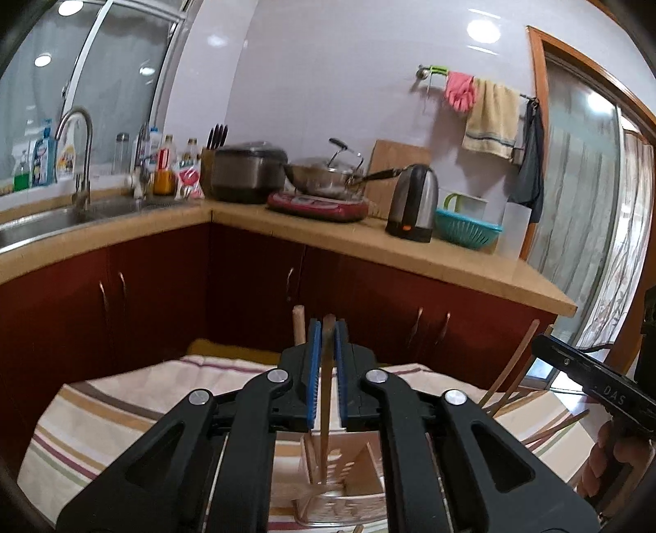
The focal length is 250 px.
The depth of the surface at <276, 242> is 27.2 inches.
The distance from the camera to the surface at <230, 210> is 29.7 inches.
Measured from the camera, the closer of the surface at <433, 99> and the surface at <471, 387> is the surface at <471, 387>.
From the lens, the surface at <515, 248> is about 29.6 inches away.
